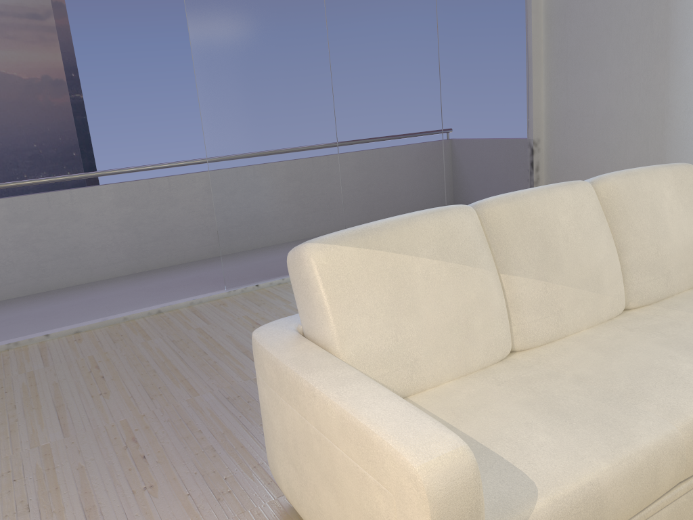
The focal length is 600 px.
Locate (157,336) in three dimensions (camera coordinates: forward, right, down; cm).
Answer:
(350, -110, 44)

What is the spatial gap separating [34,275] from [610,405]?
168 inches

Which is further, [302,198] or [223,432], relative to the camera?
[302,198]

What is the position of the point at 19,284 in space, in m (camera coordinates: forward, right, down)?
(4.49, -2.45, 0.18)

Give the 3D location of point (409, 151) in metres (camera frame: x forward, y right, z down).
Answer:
(4.77, 0.50, -0.86)

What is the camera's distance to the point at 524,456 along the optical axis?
1.37m

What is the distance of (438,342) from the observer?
68.2 inches

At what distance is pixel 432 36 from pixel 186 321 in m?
2.88

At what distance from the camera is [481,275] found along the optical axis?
1.85 m

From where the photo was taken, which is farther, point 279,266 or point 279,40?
point 279,266

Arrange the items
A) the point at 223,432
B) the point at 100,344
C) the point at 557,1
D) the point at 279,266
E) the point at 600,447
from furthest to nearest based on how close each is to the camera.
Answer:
1. the point at 557,1
2. the point at 279,266
3. the point at 100,344
4. the point at 223,432
5. the point at 600,447

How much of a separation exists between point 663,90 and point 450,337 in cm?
368

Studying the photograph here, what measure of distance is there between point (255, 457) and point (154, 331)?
1665 mm

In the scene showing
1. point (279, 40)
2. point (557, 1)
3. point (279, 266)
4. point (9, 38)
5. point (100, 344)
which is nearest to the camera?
point (100, 344)

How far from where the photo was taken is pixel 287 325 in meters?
1.79

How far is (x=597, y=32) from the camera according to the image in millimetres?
4800

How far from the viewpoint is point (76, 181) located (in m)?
9.91

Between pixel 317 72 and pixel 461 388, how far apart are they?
3096 millimetres

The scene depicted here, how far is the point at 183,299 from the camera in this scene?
405cm

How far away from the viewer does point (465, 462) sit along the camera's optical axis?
1.10 metres

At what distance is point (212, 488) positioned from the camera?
200cm

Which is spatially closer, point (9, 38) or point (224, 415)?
point (224, 415)

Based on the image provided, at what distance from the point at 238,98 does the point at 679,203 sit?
2.74m
